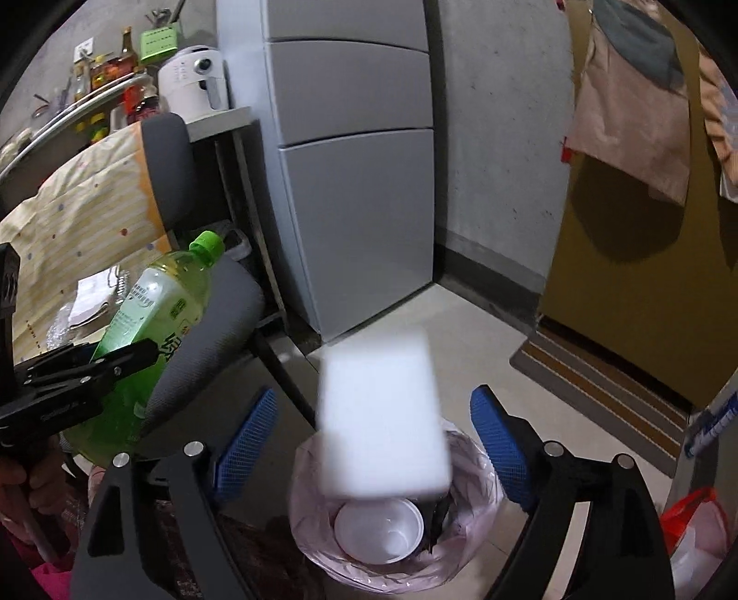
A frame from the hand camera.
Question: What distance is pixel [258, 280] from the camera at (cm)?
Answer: 88.1 cm

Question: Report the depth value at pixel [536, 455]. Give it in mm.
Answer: 69 mm

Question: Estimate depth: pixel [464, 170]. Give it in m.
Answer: 0.846 m

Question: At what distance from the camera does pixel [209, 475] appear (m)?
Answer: 0.062 m

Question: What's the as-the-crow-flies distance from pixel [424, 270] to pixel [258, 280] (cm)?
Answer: 60.1 cm

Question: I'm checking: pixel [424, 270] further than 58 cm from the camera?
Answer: yes

